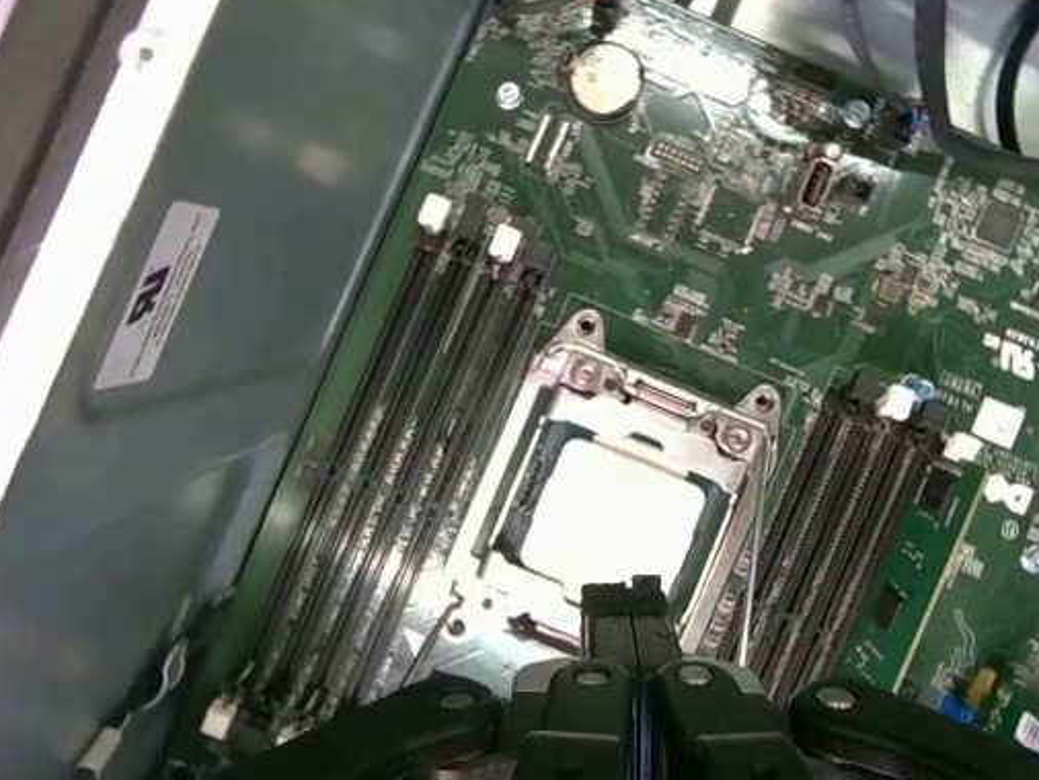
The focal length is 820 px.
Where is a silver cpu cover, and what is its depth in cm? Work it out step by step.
Position in the image: (621, 477)
Edge pixels: (561, 636), (667, 383)
Size in pixels = √((667 − 561)² + (636 − 383)²) = 274 px
Physical size ≈ 7.6 cm
Depth = focal length × physical size ÷ size in pixels = 820 × 7.6 ÷ 274 = 22.7 cm
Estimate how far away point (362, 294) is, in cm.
23.1
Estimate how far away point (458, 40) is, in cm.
22.7
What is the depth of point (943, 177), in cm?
23.7
